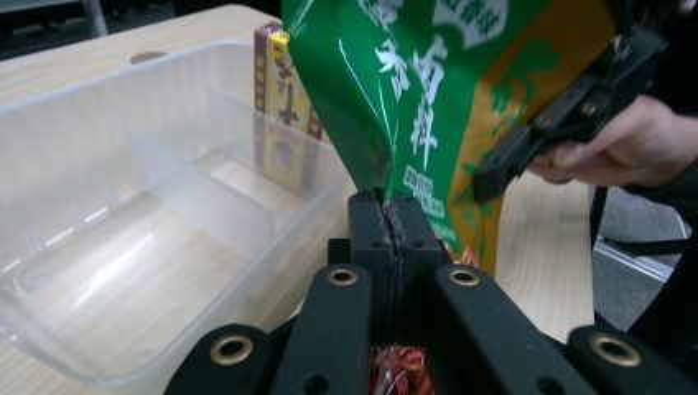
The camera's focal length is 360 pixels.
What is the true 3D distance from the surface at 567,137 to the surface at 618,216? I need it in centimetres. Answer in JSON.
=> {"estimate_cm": 164.7}
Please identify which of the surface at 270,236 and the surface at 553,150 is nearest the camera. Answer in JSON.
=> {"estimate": "surface at 553,150"}
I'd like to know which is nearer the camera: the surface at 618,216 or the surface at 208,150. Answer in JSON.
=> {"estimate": "surface at 208,150"}
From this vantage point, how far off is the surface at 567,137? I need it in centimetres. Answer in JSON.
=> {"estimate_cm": 18.2}
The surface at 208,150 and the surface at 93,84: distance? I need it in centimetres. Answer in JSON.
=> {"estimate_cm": 11.7}
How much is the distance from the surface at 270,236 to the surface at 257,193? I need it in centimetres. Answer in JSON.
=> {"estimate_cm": 8.6}
